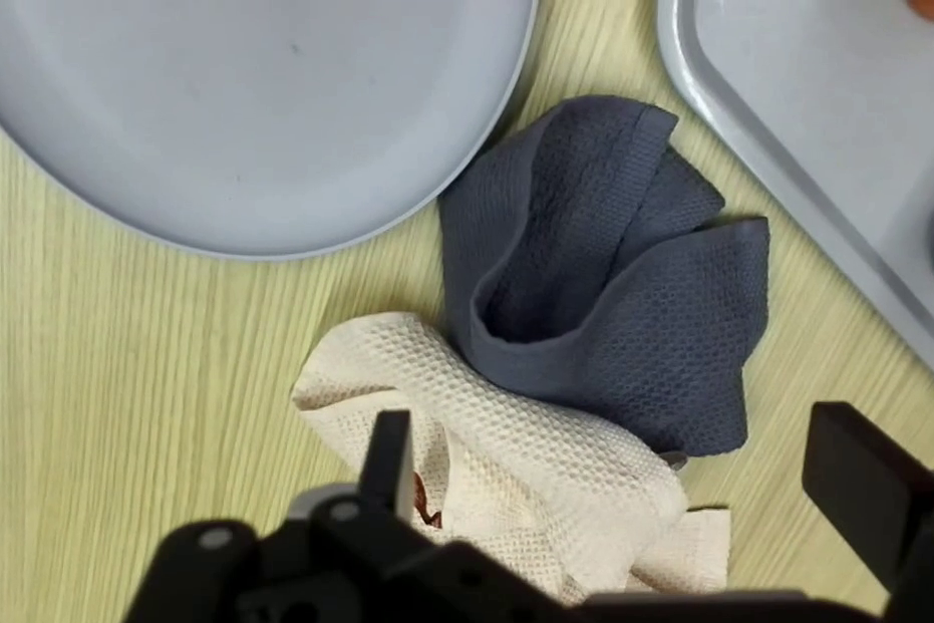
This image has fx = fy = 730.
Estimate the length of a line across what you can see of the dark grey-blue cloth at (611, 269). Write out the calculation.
Real size ≈ 16.4 cm
Endpoints: (445, 240), (766, 297)
Size in pixels = sqrt((766 - 445)^2 + (297 - 240)^2) = 326 px
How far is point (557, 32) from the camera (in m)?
0.335
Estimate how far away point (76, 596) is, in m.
0.472
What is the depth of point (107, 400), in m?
0.412
